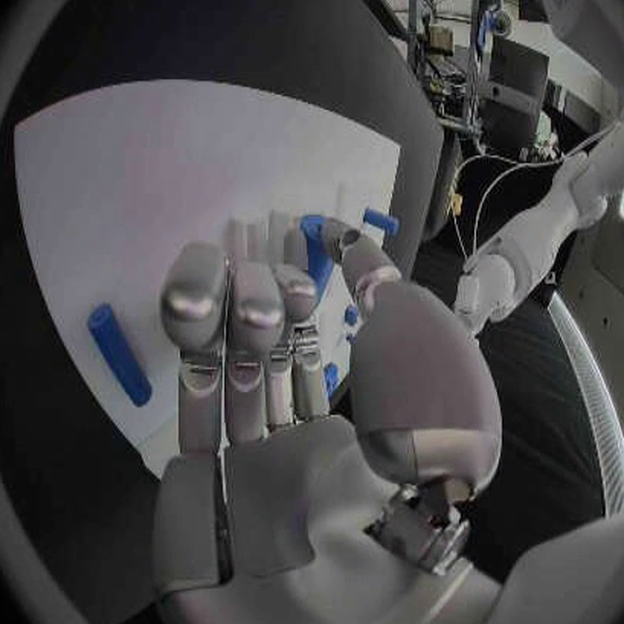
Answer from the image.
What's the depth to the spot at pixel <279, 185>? It's about 13.3 centimetres away.
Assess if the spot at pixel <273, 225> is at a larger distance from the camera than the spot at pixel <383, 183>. Nope.
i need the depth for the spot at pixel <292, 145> Looks like 12.6 centimetres.
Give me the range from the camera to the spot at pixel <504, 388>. Roughly 90.3 centimetres.
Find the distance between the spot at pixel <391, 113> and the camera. 20.5 centimetres from the camera.
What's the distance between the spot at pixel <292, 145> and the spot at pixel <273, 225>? roughly 4.8 centimetres
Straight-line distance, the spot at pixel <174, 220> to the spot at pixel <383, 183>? About 25.8 centimetres, straight-line.
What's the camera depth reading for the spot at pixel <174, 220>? Close to 9.1 centimetres.
